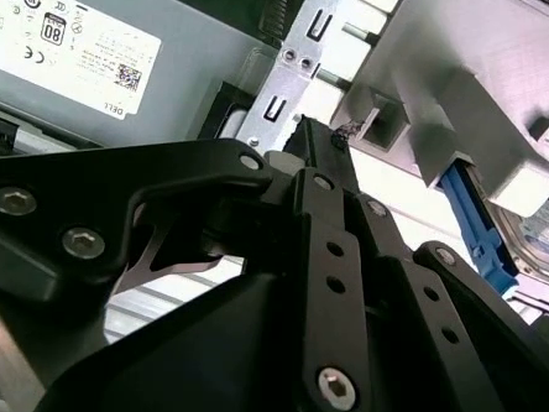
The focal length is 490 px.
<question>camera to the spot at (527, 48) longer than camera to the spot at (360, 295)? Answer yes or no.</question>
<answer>yes</answer>
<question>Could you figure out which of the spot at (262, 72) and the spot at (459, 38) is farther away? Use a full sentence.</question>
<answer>Comparing how far the spot at (262, 72) and the spot at (459, 38) are from the camera, the farther is the spot at (459, 38).</answer>
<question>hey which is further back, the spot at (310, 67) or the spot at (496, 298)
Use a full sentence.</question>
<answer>Ranking the spot at (310, 67) and the spot at (496, 298) by depth, the farther comes out as the spot at (310, 67).</answer>
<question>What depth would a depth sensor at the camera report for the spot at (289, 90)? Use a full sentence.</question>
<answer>The camera is separated from the spot at (289, 90) by 19.1 centimetres.</answer>
